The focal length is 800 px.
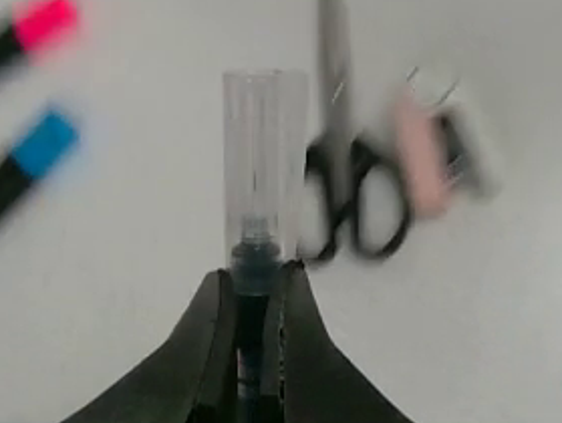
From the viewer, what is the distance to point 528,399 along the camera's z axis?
0.33m

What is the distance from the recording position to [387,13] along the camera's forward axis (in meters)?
0.39

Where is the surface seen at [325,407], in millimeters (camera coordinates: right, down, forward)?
(5, 20, 83)

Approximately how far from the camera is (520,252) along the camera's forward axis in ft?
1.14

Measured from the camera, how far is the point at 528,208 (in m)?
0.35

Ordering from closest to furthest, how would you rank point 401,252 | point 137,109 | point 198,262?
point 401,252 → point 198,262 → point 137,109

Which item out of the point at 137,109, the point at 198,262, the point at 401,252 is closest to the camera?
the point at 401,252

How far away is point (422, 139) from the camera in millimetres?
349

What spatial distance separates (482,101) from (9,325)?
0.26 metres

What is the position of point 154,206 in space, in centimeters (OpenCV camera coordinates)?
(-6.3, -0.3, 40.0)

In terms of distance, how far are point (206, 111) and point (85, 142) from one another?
0.07 metres

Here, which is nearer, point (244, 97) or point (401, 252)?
point (401, 252)

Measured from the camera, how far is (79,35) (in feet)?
1.43

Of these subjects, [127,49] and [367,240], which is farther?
[127,49]

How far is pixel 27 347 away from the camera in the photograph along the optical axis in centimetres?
40.0

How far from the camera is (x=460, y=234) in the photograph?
35.7cm

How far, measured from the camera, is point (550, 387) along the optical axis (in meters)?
0.33

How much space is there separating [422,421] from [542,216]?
104mm

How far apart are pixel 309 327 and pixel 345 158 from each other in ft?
0.88

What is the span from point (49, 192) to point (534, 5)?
26.1cm

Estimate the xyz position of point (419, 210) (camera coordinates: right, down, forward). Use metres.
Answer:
(0.061, -0.001, 0.348)

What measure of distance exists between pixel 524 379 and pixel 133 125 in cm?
22.7

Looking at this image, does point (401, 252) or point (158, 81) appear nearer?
point (401, 252)
